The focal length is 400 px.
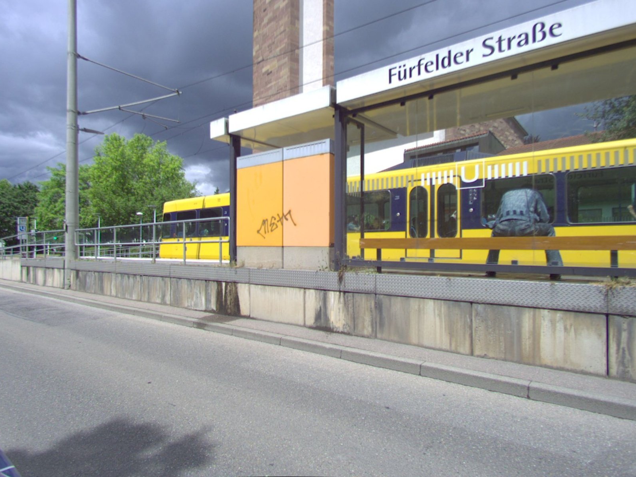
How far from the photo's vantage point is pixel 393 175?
528 cm

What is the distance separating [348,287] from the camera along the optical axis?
5492 mm

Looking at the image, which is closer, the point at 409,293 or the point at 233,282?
the point at 409,293

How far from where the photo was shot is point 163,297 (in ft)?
26.7

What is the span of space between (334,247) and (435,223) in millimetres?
5358

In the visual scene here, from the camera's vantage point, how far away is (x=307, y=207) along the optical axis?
6021 millimetres

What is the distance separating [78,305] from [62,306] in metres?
0.35

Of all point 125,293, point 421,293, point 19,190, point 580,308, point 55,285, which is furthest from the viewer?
point 19,190

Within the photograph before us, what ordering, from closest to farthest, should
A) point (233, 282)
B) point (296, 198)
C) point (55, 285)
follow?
point (296, 198)
point (233, 282)
point (55, 285)

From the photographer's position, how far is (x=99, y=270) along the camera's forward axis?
995 centimetres

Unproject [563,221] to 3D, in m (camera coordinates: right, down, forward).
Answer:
(5.22, -0.36, 8.90)

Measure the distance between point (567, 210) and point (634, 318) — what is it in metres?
5.90

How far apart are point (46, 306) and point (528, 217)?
1022cm

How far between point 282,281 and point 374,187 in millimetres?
2008

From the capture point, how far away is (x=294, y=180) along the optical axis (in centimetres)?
617

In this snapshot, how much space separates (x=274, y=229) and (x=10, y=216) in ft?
231

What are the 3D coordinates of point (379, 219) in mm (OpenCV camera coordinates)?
(826, -250, 5472)

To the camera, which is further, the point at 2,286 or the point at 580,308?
the point at 2,286

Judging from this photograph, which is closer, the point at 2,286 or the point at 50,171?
the point at 2,286

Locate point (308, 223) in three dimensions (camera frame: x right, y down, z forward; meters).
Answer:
(-0.15, -0.21, 6.02)

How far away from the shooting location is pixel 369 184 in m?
5.49

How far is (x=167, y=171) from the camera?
127 ft

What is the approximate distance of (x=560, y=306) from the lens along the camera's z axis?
13.5ft
